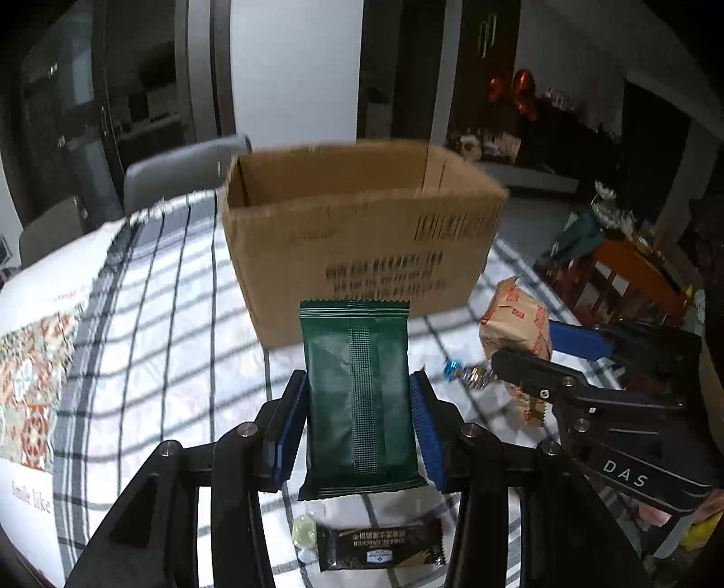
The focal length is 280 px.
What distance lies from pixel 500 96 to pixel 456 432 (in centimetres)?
278.8

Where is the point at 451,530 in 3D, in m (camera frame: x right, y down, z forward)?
(0.072, 0.174, 0.157)

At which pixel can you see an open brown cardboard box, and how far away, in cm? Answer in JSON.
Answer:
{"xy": [362, 226], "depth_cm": 18.6}

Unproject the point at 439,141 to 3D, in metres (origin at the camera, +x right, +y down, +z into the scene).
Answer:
(0.754, -1.566, 2.205)

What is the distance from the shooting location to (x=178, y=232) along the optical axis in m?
0.415

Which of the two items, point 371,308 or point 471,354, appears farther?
point 471,354

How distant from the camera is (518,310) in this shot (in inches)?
5.10

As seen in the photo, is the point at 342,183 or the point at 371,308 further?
the point at 342,183

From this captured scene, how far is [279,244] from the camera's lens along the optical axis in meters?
0.177

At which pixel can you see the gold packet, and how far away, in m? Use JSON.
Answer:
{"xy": [516, 326], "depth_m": 0.121}

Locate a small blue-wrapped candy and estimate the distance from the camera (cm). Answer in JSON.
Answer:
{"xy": [466, 372], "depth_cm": 25.2}

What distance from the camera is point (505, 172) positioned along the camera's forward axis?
2038 mm

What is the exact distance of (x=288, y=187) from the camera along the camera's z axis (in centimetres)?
28.5

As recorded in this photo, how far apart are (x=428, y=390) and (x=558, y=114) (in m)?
3.386

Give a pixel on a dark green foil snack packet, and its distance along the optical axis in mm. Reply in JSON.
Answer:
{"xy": [360, 403], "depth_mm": 109}

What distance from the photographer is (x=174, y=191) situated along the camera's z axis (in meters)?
0.521

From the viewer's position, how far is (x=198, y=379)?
0.775 ft

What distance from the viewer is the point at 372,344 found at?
0.399ft

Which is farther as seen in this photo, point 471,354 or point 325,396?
point 471,354

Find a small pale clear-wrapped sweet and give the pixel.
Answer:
(304,529)

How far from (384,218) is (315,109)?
1.255m

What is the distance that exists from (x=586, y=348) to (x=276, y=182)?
1.036 feet
